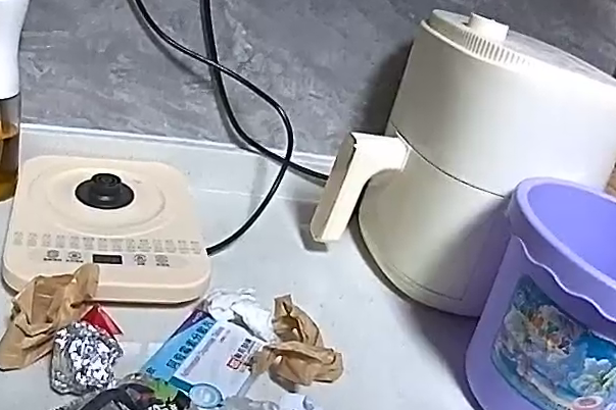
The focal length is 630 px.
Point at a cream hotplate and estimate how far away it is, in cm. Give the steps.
Position in the image: (105, 225)
Opposite edges: (8, 221), (204, 238)
Apparent size = √((204 - 8)² + (238 - 221)²) = 197 px
Real size ≈ 17.4 cm
Depth = focal length × real size / apparent size = 630 × 17.4 / 197 = 55.6 cm
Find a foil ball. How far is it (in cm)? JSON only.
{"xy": [83, 354], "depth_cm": 40.1}
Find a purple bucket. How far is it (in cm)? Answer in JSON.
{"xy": [591, 318], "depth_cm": 36.3}
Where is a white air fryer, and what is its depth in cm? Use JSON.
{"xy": [490, 175], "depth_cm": 49.6}
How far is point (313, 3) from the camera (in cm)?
61.6
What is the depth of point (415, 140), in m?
0.553
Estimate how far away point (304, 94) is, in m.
0.674
